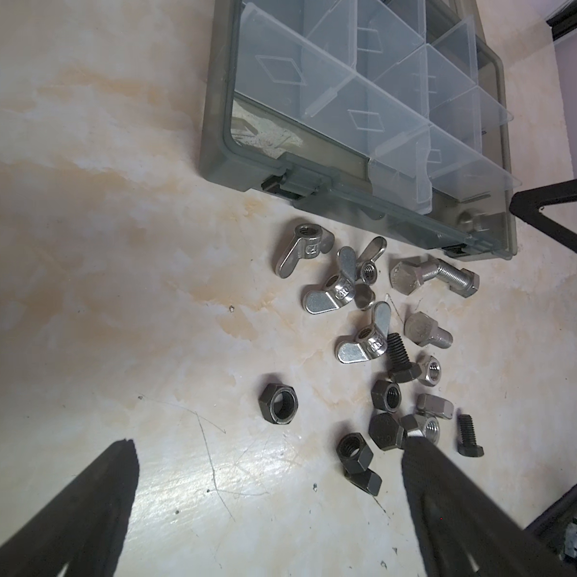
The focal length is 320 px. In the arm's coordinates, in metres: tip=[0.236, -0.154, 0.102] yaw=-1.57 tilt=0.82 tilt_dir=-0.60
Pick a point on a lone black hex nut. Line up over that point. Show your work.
Lone black hex nut: pixel (277, 405)
Going straight down, the gripper lands at: (178, 409)
Gap right in the image ≈ 0.061 m
Gap up in the image ≈ -0.004 m
Image right, in the arm's axes = (cos(yaw), sin(yaw)) = (cos(-1.57), sin(-1.57)) = (0.001, -1.000)
Image up, in the arm's axes = (-sin(yaw), cos(yaw)) = (1.000, 0.001)
Move = gap right × image right + gap up × image up = 0.061 × (0.001, -1.000) + (-0.004) × (1.000, 0.001) = (-0.004, -0.061) m
Target = tip + move = (0.236, -0.154) + (-0.004, -0.061) = (0.232, -0.215) m
Distance to move = √((-0.004)² + (-0.061)²) = 0.061 m
Lined up before moving (within 0.02 m)? 0.061 ≥ 0.02, so no
